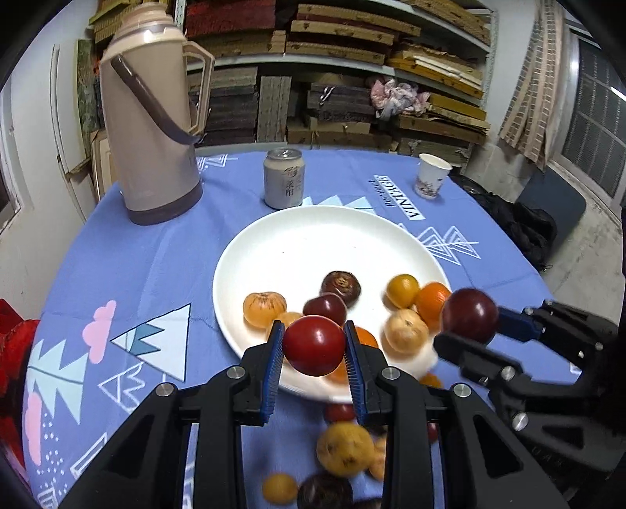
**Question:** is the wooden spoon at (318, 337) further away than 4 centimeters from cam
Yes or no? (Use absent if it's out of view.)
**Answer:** absent

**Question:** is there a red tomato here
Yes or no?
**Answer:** yes

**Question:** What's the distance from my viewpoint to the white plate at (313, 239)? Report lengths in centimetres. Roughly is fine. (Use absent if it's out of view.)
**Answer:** 32 centimeters

